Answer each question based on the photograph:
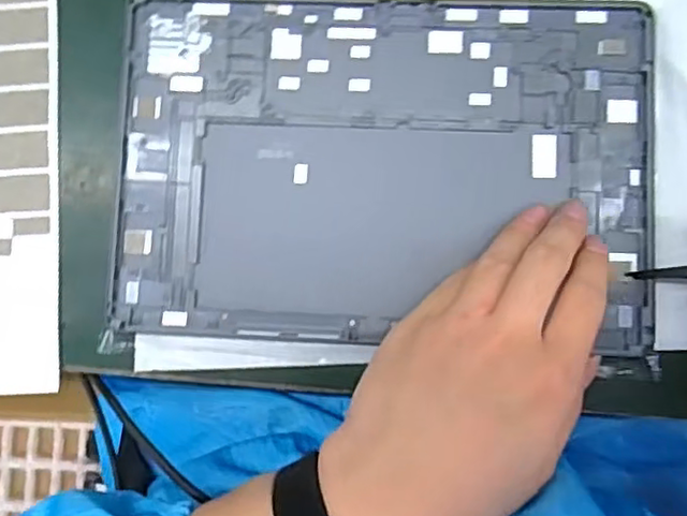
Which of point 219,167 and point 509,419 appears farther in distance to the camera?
point 219,167

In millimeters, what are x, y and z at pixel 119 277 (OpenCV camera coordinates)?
(-110, 9, 326)

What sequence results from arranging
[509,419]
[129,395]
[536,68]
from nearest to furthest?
[509,419] < [536,68] < [129,395]

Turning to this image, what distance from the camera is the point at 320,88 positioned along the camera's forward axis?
0.326m

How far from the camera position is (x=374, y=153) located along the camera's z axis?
0.325 meters

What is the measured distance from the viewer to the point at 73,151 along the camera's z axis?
33.1cm

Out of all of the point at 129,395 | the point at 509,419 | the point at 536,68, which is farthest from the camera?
the point at 129,395

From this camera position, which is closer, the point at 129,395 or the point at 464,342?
the point at 464,342

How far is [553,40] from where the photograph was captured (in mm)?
324

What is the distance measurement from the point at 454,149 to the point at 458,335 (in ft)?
0.327

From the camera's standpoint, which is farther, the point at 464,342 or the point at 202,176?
the point at 202,176

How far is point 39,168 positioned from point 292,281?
141 mm

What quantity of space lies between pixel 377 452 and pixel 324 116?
0.518 feet

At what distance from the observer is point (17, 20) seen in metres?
0.332

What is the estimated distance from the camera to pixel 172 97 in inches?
12.83

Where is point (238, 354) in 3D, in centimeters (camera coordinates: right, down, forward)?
(-5.1, 4.5, 32.5)

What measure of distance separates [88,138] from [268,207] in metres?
0.099

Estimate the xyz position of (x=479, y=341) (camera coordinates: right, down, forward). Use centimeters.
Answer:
(5.2, 3.2, 26.5)

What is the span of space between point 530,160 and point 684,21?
94mm

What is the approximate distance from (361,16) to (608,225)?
15.6 centimetres

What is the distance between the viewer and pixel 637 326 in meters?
0.320

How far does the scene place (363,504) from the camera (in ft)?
0.833

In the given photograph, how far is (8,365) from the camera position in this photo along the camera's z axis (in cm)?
32.9
